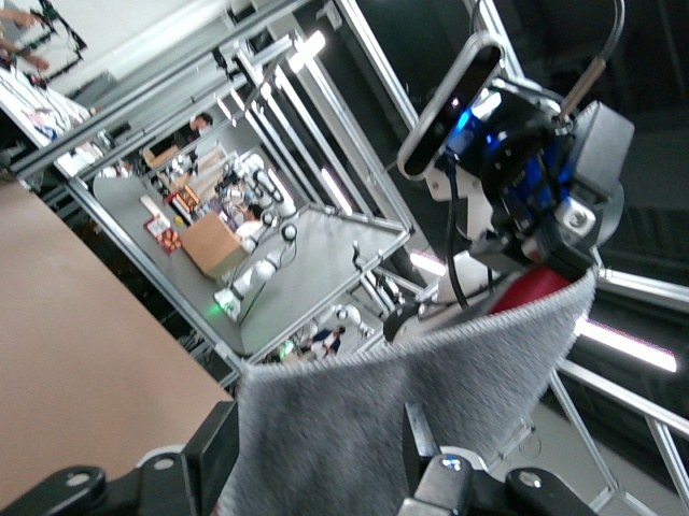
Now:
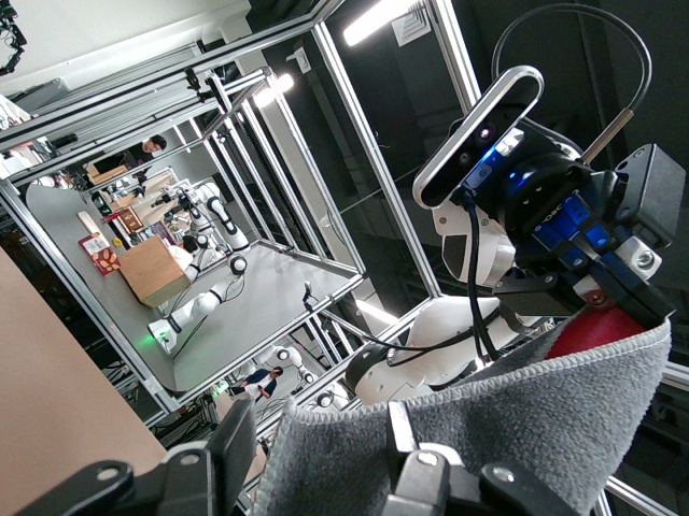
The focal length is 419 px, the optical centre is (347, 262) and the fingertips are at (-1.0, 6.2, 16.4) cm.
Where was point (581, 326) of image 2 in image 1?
[528, 282]
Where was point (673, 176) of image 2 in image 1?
[617, 134]
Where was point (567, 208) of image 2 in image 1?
[528, 170]
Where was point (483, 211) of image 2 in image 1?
[471, 173]
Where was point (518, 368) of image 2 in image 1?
[459, 326]
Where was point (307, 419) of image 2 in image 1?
[265, 377]
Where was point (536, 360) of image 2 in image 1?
[478, 317]
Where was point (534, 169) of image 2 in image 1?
[506, 132]
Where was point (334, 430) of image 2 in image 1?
[290, 384]
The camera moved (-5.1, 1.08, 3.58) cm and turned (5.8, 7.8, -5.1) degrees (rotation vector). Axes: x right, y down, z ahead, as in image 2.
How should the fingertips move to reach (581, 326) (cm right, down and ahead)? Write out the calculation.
In image 1: (528, 282)
Lens distortion: small
Corrected for the turn = (528, 282) rotated by (-5.8, -7.8, 5.1) degrees = (461, 336)
Parallax in x = 461 − 581 = -120 px
Pixels from centre = 461 − 347 = 114 px
Depth = (focal length × move right − pixels from centre × move ahead) / parallax = (419 × (-5.1) − 114 × 3.58) / (-120) = (-2136.9 − 408.12) / (-120) = -2545.02 / (-120) = 21.2 cm
Right of the camera ≈ 12.0 cm
Down from the camera ≈ 3.3 cm
From the fingertips = (right, down, depth) − fingertips = (12.0, 3.3, 21.2) − (-1.0, 6.2, 16.4) = (13.0, -2.9, 4.8) cm
Would the fingertips close on that exact spot? no
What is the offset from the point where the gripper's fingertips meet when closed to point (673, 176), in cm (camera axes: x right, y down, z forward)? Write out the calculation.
In image 1: (617, 134)
Lens distortion: small
Corrected for the turn = (617, 134) rotated by (-5.8, -7.8, 5.1) degrees = (545, 206)
Parallax in x = 545 − 673 = -128 px
Pixels from centre = 545 − 347 = 198 px
Depth = (focal length × move right − pixels from centre × move ahead) / parallax = (419 × (-5.1) − 198 × 3.58) / (-128) = (-2136.9 − 708.84) / (-128) = -2845.74 / (-128) = 22.2 cm
Right of the camera ≈ 17.5 cm
Down from the camera ≈ -4.6 cm
From the fingertips = (right, down, depth) − fingertips = (17.5, -4.6, 22.2) − (-1.0, 6.2, 16.4) = (18.5, -10.8, 5.8) cm
Would the fingertips close on that exact spot? no
